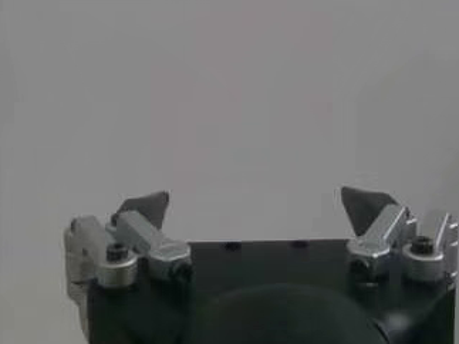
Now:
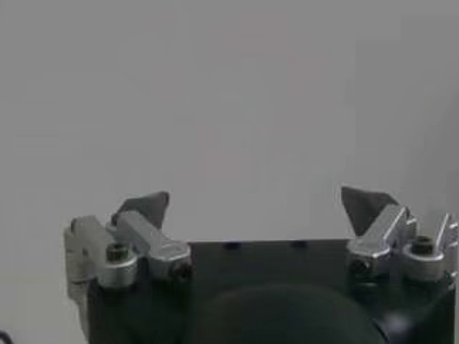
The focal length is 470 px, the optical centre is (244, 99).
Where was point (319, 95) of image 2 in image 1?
[337, 143]
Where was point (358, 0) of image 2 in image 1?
[368, 51]
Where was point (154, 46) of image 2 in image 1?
[181, 107]
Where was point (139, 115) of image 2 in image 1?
[171, 172]
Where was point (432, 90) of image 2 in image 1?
[449, 130]
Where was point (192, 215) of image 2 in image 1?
hidden
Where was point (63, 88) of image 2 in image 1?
[101, 152]
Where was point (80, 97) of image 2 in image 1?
[116, 159]
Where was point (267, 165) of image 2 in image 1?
[293, 213]
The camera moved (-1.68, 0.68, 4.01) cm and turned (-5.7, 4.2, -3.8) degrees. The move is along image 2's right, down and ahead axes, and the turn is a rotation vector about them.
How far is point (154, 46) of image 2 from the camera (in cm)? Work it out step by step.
Same point in image 1: (181, 107)
Lens distortion: small
Corrected for the turn = (181, 107) rotated by (5.7, -4.2, 3.8) degrees = (146, 55)
Disparity in y = 55 - 46 = 9 px, too small to triangulate
Depth by eye ≈ 51.5 cm
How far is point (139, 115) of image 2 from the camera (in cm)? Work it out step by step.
Same point in image 1: (171, 172)
Lens distortion: small
Corrected for the turn = (171, 172) rotated by (5.7, -4.2, 3.8) degrees = (133, 119)
Disparity in x = 133 - 139 = -6 px, too small to triangulate
Depth by eye ≈ 51.0 cm
